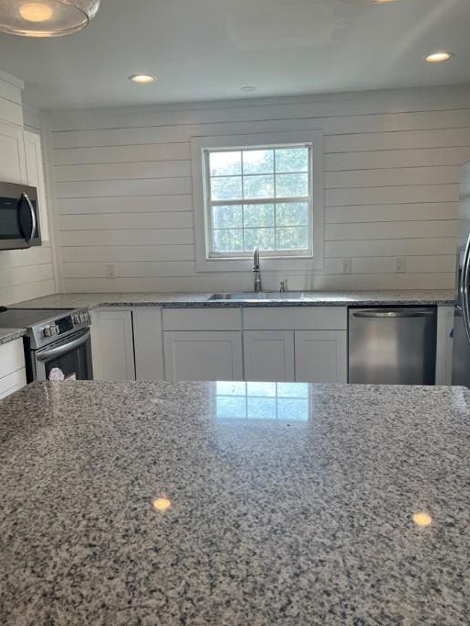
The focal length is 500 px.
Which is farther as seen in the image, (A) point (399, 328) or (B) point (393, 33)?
(A) point (399, 328)

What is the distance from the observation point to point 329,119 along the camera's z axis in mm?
3743

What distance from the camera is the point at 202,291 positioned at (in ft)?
13.3

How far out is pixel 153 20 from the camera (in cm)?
232

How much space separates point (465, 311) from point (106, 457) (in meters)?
2.32

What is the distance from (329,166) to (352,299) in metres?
1.11

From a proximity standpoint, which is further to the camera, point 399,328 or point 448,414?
point 399,328

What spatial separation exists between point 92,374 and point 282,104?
7.93ft

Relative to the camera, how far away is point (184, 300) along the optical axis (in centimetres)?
353

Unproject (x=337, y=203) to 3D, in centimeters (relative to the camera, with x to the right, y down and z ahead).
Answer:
(78, -84, 383)

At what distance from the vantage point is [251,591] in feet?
2.08

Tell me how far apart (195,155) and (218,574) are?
11.9 feet

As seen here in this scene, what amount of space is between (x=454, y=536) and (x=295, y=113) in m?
3.54

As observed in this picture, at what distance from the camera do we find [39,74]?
3.06 meters

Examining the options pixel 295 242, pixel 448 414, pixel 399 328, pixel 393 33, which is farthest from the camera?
pixel 295 242

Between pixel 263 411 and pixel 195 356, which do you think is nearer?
pixel 263 411

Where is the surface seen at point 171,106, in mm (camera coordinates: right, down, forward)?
(-493, -1592, 3866)

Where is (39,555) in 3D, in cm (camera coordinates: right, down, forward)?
(-28, 34, 71)

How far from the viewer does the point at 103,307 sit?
11.7 feet

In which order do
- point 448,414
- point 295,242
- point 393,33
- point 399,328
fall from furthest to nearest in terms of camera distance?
1. point 295,242
2. point 399,328
3. point 393,33
4. point 448,414

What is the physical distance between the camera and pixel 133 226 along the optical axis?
4.07 m

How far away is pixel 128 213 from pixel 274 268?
1.26 metres

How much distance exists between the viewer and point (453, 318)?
3.23 m
